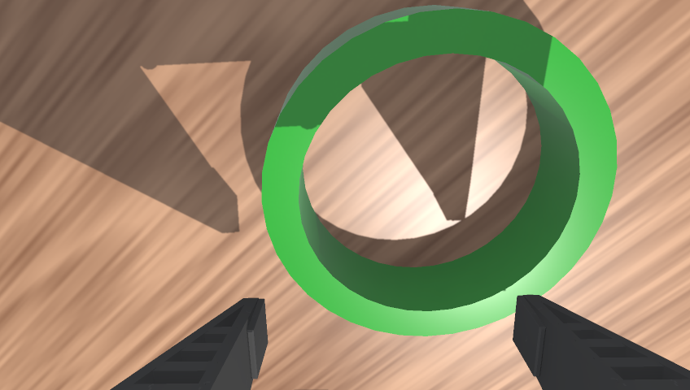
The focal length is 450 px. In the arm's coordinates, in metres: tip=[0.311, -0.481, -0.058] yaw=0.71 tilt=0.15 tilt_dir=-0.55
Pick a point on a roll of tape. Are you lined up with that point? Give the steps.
Roll of tape: at (509, 256)
Where the gripper would land: (377, 252)
Error right in the picture: about 0.041 m
Error up in the picture: about 0.004 m
Picture right, in the arm's axes = (cos(yaw), sin(yaw)) = (cos(0.71), sin(0.71)) = (0.758, 0.652)
Picture up, in the arm's axes = (-sin(yaw), cos(yaw)) = (-0.652, 0.758)
Move = error right * picture right + error up * picture up = 0.041 * (0.758, 0.652) + 0.004 * (-0.652, 0.758) = (0.028, 0.030) m
New position = tip + move = (0.311, -0.481) + (0.028, 0.030) = (0.339, -0.451) m
Length of the move = sqrt(0.028^2 + 0.030^2) = 0.041 m
Lined up (within 0.02 m)? 0.041 >= 0.02, so no
